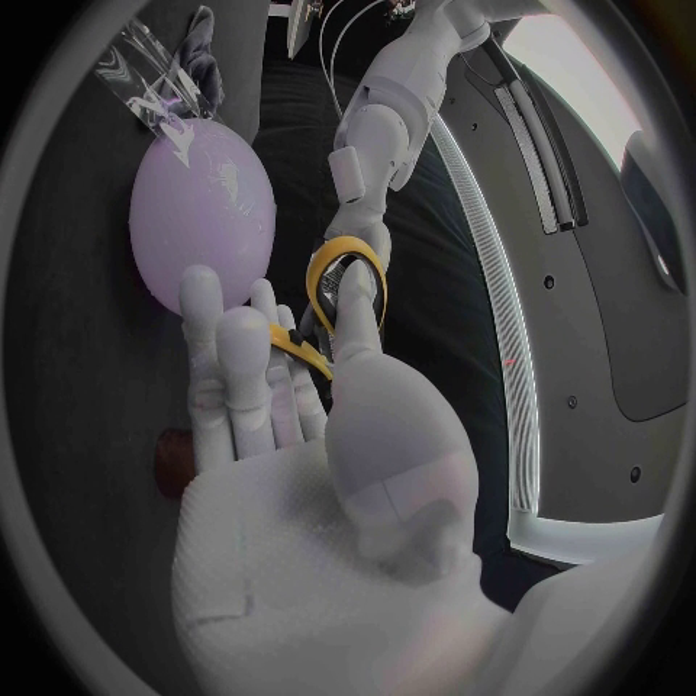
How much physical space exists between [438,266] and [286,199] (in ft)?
3.076

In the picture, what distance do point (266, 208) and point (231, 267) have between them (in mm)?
61

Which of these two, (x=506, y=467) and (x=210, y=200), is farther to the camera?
(x=506, y=467)

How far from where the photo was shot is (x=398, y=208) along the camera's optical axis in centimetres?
109.0

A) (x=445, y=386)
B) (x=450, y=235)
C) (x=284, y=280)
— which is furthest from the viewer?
(x=450, y=235)

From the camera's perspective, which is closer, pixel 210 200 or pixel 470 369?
pixel 210 200

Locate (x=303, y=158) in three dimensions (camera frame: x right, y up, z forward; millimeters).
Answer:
(-226, 883, 930)

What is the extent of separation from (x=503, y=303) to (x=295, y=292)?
1.423 metres

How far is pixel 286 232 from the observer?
797mm

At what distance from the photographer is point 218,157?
10.8 cm

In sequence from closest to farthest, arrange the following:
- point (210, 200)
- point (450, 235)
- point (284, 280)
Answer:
point (210, 200)
point (284, 280)
point (450, 235)

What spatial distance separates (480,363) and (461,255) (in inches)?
25.32

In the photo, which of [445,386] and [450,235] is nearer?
[445,386]

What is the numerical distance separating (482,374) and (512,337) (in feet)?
1.207

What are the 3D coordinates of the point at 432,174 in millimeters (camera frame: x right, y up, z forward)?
(809, 1237, 1383)

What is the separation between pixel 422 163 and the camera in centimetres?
137.5

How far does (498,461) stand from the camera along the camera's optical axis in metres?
0.987

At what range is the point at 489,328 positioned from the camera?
1174 mm

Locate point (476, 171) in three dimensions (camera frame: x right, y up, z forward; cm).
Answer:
(118.2, 124.1, 121.9)

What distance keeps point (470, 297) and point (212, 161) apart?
145.2 cm

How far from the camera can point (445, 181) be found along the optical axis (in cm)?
143.7

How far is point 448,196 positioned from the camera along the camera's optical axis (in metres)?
1.381

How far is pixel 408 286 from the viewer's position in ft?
3.215
